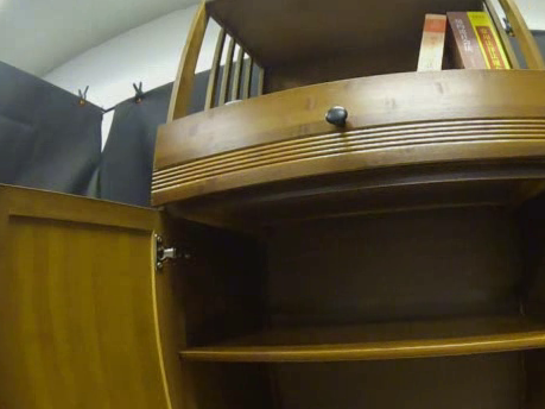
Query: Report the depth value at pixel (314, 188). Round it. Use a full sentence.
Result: From the lens, pixel (314, 188) is about 0.51 meters away.
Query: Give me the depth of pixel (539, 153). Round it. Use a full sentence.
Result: The depth of pixel (539, 153) is 0.38 meters.
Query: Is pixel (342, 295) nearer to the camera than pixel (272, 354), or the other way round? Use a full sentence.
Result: Of pixel (272, 354) and pixel (342, 295), nearest the camera position is pixel (272, 354).
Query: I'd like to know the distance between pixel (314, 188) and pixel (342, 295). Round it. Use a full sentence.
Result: The actual distance between pixel (314, 188) and pixel (342, 295) is close to 0.42 meters.
